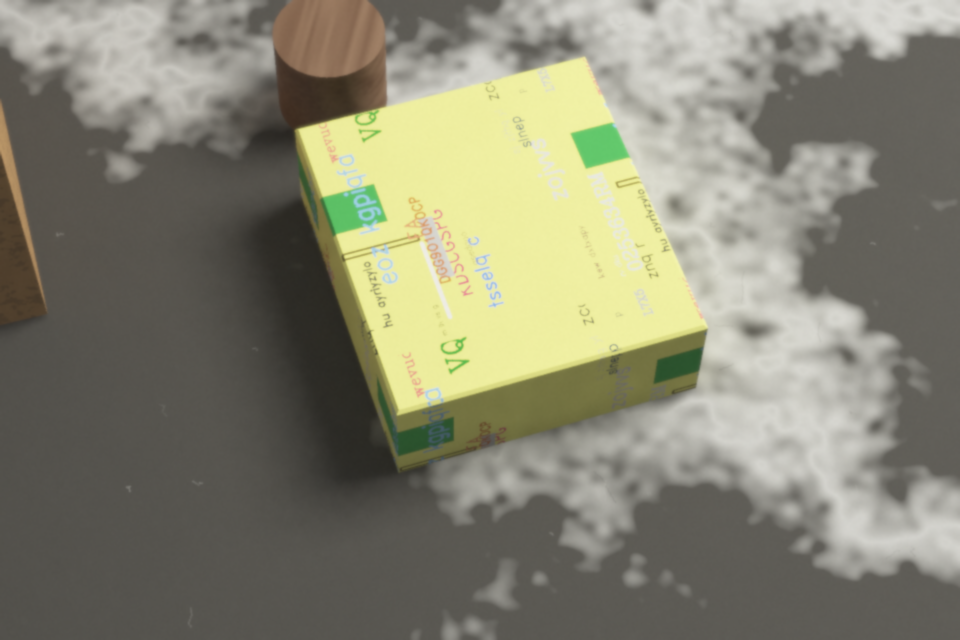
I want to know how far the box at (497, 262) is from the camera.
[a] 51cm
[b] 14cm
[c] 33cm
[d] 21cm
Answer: a
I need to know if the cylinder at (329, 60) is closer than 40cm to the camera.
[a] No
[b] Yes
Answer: a
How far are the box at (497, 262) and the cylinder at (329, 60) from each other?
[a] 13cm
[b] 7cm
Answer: b
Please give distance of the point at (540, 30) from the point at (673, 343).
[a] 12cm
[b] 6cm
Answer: a
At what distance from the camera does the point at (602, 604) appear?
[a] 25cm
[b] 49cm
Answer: b
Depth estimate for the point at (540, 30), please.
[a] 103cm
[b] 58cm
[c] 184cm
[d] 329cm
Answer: b
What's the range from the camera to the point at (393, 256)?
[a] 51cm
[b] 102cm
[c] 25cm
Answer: a
